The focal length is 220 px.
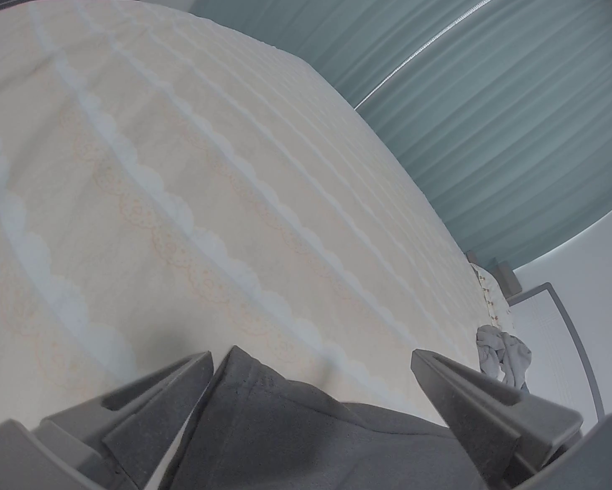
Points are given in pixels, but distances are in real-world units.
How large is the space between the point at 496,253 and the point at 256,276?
196.7 centimetres

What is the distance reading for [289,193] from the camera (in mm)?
203

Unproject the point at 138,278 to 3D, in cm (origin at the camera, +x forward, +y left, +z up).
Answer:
(8.8, 8.1, -1.6)

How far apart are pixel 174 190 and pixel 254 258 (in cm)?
6.8

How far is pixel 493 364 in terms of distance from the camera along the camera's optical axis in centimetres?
37.7

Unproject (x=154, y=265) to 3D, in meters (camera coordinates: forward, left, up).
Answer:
(0.096, 0.077, -0.010)

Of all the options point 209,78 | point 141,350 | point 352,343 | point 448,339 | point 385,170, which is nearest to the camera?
point 141,350

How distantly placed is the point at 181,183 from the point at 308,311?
0.12 m

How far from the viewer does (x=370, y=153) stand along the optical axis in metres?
0.56

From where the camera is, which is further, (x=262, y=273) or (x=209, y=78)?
(x=209, y=78)

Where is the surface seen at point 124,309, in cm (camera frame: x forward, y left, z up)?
(7.8, 8.2, -2.8)

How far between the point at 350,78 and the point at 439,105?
0.58 meters

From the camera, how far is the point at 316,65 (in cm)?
117.1

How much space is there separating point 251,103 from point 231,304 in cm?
25.1

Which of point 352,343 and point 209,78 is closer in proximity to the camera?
point 352,343

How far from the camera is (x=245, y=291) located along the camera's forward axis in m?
0.13

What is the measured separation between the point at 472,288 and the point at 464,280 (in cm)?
13.4

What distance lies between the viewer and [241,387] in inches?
3.67

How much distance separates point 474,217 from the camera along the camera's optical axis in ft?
4.25

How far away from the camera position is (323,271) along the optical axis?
0.596ft

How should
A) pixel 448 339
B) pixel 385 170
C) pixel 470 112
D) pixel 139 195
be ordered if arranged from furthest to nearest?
pixel 470 112, pixel 385 170, pixel 448 339, pixel 139 195

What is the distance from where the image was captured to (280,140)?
24.4 centimetres

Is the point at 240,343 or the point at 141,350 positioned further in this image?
the point at 240,343
